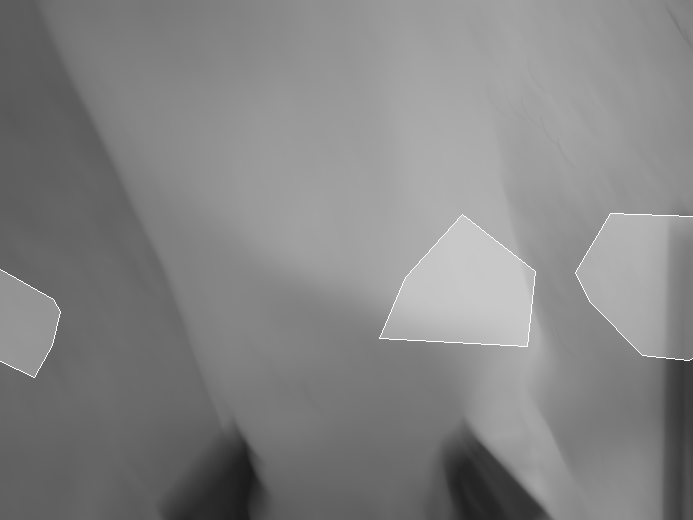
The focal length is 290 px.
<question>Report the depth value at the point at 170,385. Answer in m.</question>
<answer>Around 0.086 m.</answer>
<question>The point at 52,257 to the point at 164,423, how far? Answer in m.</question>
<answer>Around 0.052 m.</answer>
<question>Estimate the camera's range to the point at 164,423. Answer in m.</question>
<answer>Around 0.085 m.</answer>
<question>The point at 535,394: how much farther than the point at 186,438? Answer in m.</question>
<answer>Around 0.093 m.</answer>
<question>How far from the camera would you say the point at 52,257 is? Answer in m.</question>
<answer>Around 0.073 m.</answer>
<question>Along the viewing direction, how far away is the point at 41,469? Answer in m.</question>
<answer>Around 0.071 m.</answer>
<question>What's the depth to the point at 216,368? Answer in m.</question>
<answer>Around 0.085 m.</answer>
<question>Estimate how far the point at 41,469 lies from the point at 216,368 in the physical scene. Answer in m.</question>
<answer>Around 0.046 m.</answer>
